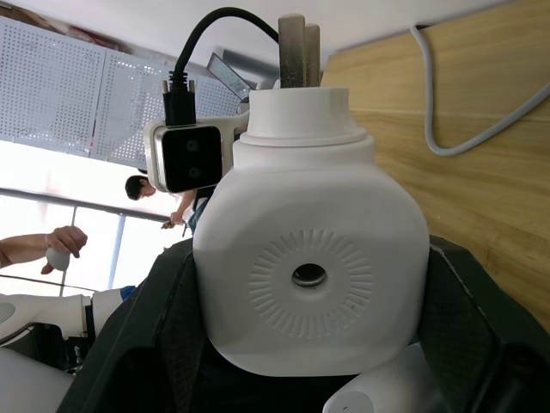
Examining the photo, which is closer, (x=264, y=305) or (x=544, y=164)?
(x=264, y=305)

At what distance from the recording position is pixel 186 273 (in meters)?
0.08

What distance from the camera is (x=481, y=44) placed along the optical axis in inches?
12.75

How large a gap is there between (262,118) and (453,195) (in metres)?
0.30

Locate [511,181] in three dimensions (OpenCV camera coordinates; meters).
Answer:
(0.193, -0.022, 0.269)

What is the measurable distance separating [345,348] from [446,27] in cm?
41.4

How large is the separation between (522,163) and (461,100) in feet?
0.34

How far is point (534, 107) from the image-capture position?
262 mm

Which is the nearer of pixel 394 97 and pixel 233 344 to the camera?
pixel 233 344

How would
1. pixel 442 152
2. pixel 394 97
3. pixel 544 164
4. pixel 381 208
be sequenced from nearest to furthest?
pixel 381 208 < pixel 544 164 < pixel 442 152 < pixel 394 97

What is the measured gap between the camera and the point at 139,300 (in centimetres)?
6.6

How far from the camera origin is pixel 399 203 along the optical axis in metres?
0.07

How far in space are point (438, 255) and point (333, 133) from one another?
0.126 feet

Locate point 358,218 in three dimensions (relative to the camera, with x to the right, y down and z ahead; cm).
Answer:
(1.9, 0.2, 7.5)

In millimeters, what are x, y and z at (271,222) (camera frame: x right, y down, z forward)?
(0, 3, 75)

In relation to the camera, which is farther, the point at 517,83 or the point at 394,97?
the point at 394,97

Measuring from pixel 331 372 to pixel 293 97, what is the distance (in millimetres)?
71

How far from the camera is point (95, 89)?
1.33 meters

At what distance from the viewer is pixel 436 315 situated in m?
0.08

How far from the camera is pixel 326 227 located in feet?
0.25

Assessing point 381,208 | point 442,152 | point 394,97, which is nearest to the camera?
point 381,208

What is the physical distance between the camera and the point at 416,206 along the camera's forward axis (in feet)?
0.26

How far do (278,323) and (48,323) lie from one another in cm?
32.8
